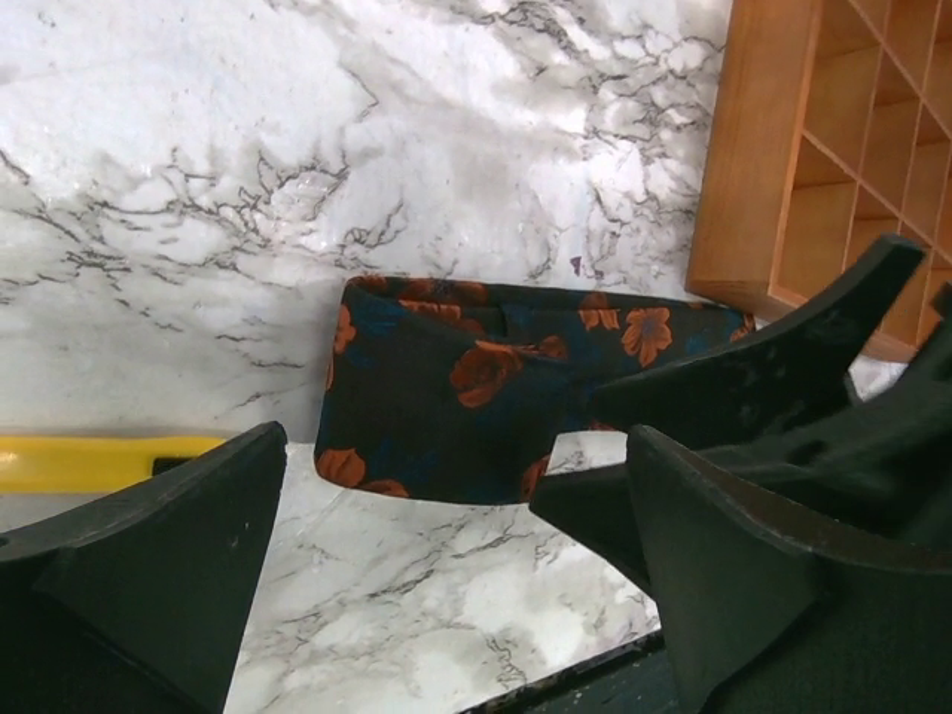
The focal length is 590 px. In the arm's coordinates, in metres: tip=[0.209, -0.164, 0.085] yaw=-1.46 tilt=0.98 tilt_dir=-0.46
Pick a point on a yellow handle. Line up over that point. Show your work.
Yellow handle: pixel (37, 464)
Going straight down, the gripper lands at: (400, 421)
Gap right in the picture ≈ -0.085 m
Gap up in the picture ≈ -0.008 m
Picture right, in the arm's axes = (cos(yaw), sin(yaw)) = (cos(-1.46), sin(-1.46)) = (0.111, -0.994)
Picture up, in the arm's axes = (-sin(yaw), cos(yaw)) = (0.994, 0.111)
Move = gap right × picture right + gap up × picture up = -0.085 × (0.111, -0.994) + (-0.008) × (0.994, 0.111) = (-0.017, 0.084) m
Target = tip + move = (0.209, -0.164) + (-0.017, 0.084) = (0.192, -0.080) m
Length of the move = √((-0.017)² + 0.084²) = 0.086 m
Lined up to begin with (within 0.02 m)? 0.086 ≥ 0.02, so no
